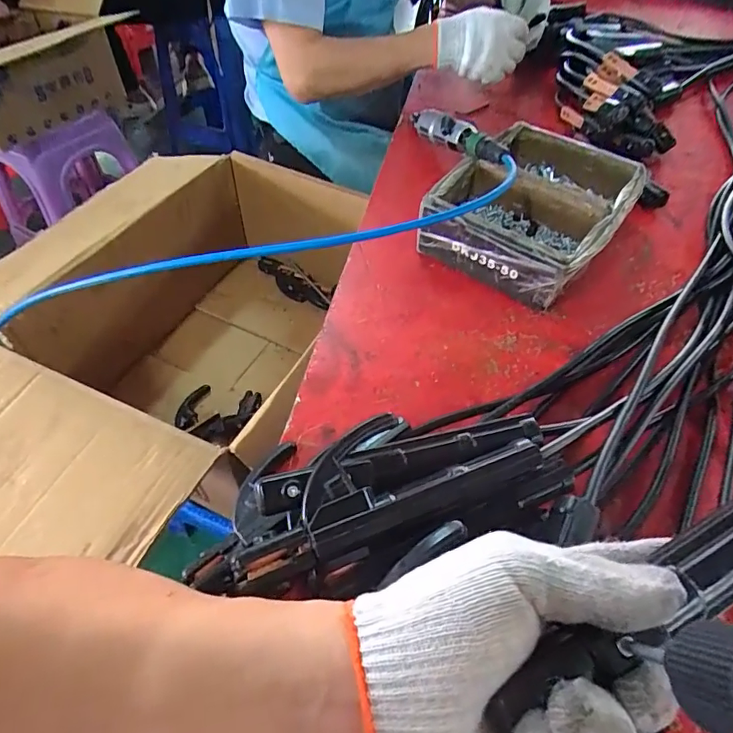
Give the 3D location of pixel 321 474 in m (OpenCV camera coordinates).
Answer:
(-0.027, 0.065, 0.305)

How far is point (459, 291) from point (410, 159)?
24.6 cm

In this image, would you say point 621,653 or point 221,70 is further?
point 221,70

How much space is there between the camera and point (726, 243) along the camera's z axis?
569 mm

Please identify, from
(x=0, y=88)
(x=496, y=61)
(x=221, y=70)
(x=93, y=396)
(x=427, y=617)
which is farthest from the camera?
(x=221, y=70)

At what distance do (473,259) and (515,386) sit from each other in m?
0.154

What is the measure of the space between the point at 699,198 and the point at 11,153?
4.787ft

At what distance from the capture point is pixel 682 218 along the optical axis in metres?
0.660

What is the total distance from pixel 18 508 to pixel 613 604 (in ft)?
1.712

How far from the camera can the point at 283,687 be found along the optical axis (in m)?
0.202

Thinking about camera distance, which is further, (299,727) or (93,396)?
(93,396)

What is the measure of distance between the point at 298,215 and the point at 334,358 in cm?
45.7

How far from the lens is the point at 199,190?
84.9 centimetres

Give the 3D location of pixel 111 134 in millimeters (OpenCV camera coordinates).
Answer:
(-704, -642, 1400)

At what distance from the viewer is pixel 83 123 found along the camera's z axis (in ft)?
4.604

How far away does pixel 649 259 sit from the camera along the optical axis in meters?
0.613

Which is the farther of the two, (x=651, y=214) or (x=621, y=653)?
(x=651, y=214)

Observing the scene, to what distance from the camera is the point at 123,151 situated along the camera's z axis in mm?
1401

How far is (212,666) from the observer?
21.3cm

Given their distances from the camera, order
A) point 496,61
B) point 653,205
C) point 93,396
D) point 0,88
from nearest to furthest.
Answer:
1. point 93,396
2. point 653,205
3. point 496,61
4. point 0,88

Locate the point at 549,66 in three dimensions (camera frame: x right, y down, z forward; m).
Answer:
(0.340, -0.558, 0.940)

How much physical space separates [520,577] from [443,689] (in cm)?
4.9

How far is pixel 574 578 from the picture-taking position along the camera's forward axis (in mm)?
198
